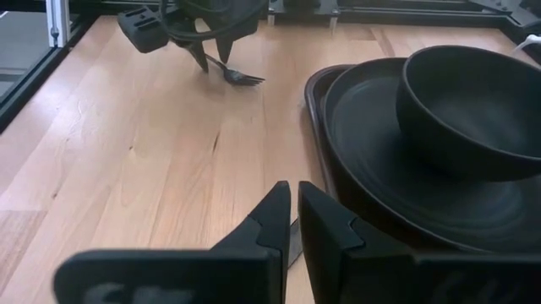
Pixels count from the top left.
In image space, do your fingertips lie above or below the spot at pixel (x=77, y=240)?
Above.
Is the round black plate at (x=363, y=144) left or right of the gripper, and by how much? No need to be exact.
3in right.
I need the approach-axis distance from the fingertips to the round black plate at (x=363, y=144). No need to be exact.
7in.
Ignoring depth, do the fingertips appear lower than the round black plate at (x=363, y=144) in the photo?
Yes.
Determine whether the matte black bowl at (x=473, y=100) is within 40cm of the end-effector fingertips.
Yes.
